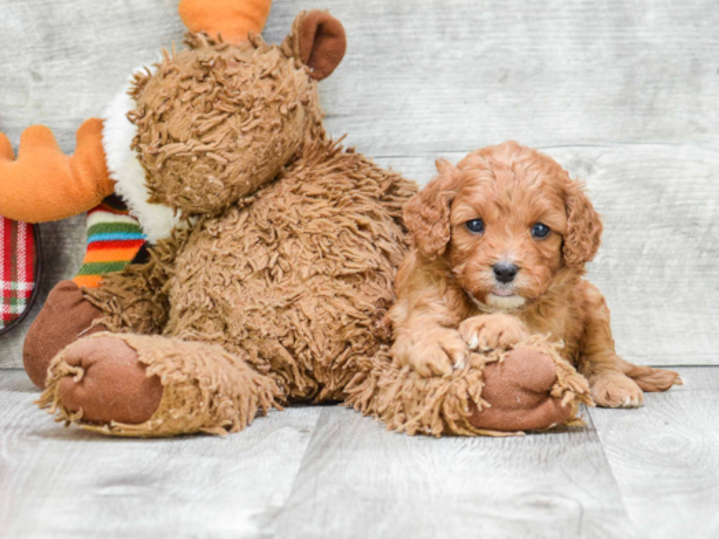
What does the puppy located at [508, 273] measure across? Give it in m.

about 0.13 metres

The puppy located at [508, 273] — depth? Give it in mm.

about 926 millimetres

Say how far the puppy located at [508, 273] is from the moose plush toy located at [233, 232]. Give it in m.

about 0.18 metres

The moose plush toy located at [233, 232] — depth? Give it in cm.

about 100 centimetres

